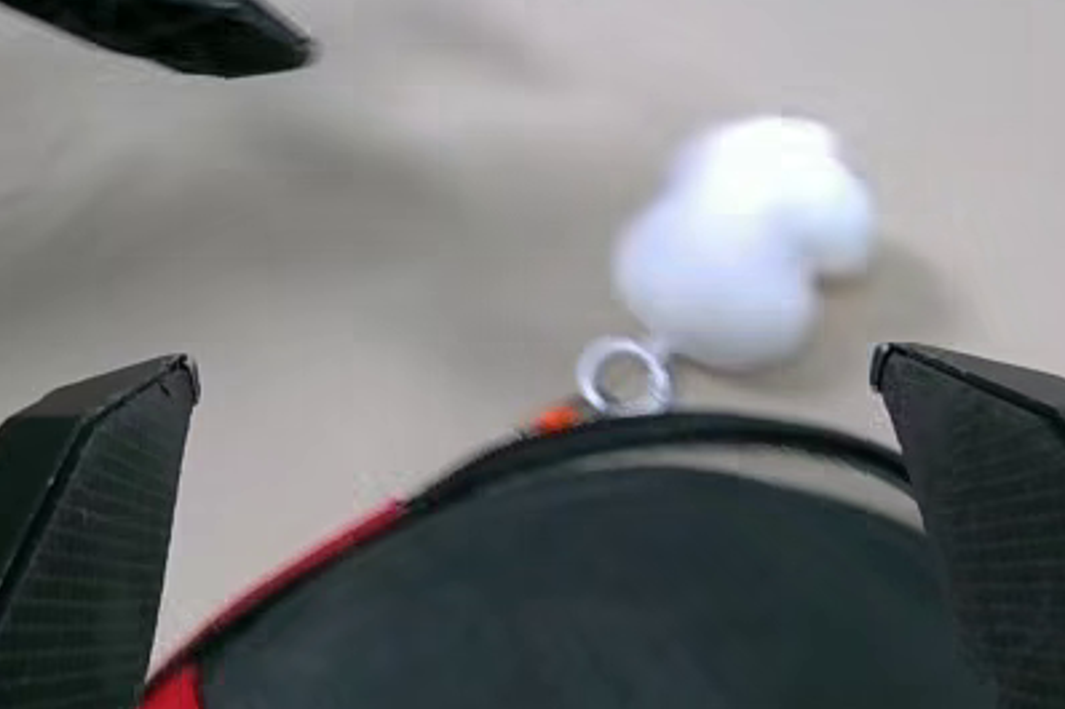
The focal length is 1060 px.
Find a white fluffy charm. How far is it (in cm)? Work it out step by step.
Position in the image: (763, 218)
Edge pixels: (642, 211), (804, 342)
Span in the image = √((804 − 642)² + (342 − 211)²) = 208 px
Real span ≈ 5.3 cm
Depth = focal length × real span / span in the image = 1060 × 5.3 / 208 = 27.0 cm
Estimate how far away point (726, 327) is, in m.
0.27
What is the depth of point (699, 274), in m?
0.27
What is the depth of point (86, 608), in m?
0.07
